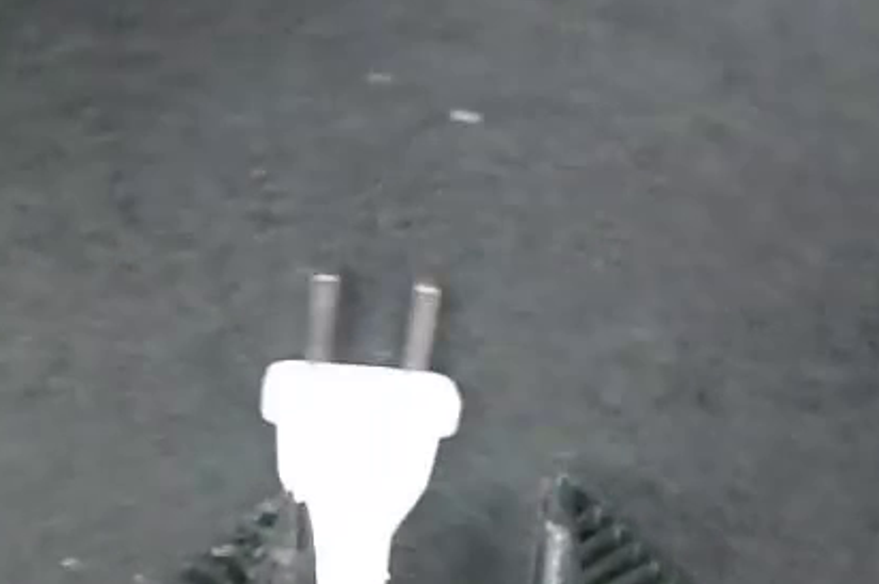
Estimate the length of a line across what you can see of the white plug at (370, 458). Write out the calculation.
Physical size: about 2.0 cm
Opposite edges: (278, 458), (434, 458)
Size in the image = 434 - 278 = 156 px
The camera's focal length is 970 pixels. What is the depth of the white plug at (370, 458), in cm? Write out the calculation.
Distance = focal length * physical size / size in the image = 970 * 2.0 / 156 = 12.4 cm
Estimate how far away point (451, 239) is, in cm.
12.4
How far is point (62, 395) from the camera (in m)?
0.133
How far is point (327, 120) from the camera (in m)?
0.117
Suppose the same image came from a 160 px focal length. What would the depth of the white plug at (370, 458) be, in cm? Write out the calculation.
Distance = focal length * physical size / size in the image = 160 * 2.0 / 156 = 2.1 cm
